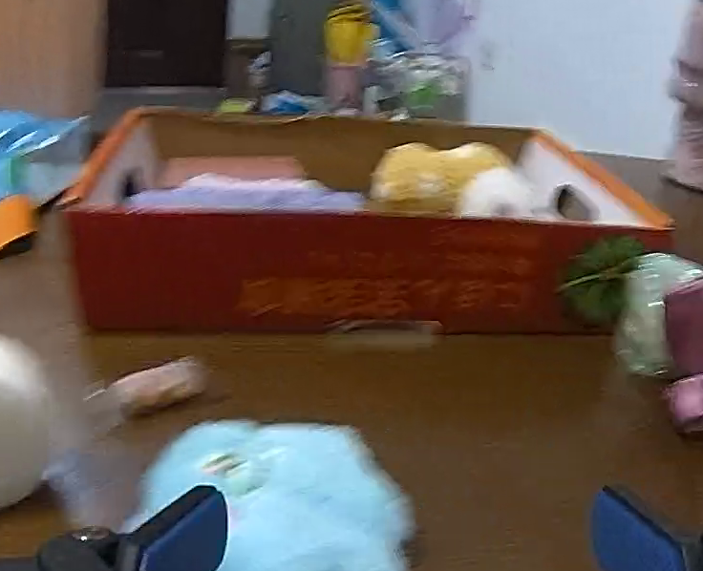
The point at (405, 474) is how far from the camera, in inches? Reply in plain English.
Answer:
The range from the camera to the point at (405, 474) is 11.2 inches.
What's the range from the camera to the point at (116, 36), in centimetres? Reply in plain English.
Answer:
Measured from the camera, the point at (116, 36) is 448.0 centimetres away.
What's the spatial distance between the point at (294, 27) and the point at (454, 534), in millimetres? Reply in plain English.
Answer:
The straight-line distance between the point at (294, 27) and the point at (454, 534) is 3120 millimetres.
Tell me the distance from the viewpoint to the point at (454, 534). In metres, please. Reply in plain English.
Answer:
The point at (454, 534) appears at a camera distance of 0.252 metres.
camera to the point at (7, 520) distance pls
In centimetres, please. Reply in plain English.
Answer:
Seen from the camera, the point at (7, 520) lies at a depth of 23.5 centimetres.
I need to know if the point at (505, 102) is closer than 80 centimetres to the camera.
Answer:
No
